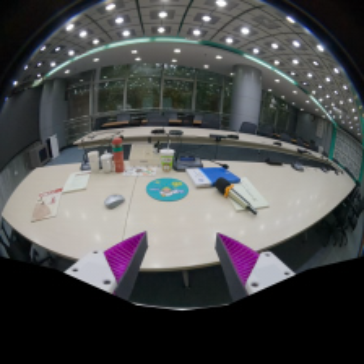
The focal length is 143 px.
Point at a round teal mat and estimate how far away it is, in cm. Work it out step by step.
Location: (168, 191)
Edges: (146, 189), (187, 189)
Size in pixels = 187 - 146 = 41 px
Real size ≈ 21.1 cm
Distance from the camera = focal length × real size / size in pixels = 143 × 21.1 / 41 = 73.6 cm
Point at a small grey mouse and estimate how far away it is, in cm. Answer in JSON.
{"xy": [114, 202], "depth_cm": 56.6}
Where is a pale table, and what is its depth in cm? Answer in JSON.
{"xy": [179, 228], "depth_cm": 50.7}
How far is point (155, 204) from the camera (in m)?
0.62
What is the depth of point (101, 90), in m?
3.87
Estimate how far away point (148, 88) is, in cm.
440.6
